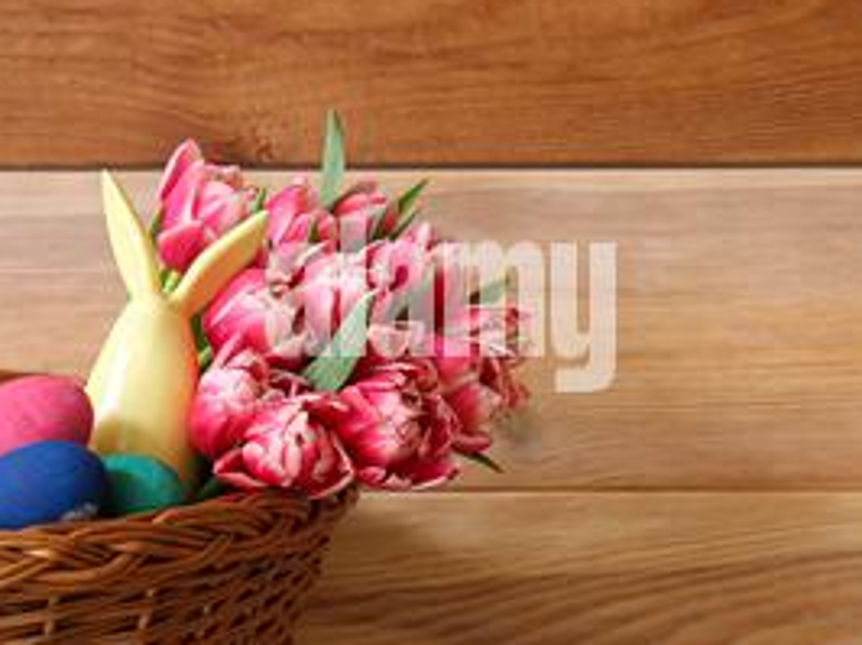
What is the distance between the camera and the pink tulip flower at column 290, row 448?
Approximately 104.4cm.
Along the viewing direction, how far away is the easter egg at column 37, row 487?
Approximately 101.9cm.
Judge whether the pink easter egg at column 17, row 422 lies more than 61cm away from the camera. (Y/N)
Y.
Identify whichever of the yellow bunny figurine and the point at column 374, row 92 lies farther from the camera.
The point at column 374, row 92.
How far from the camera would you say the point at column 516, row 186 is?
Approximately 139.0cm.
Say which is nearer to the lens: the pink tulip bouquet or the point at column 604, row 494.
The pink tulip bouquet.
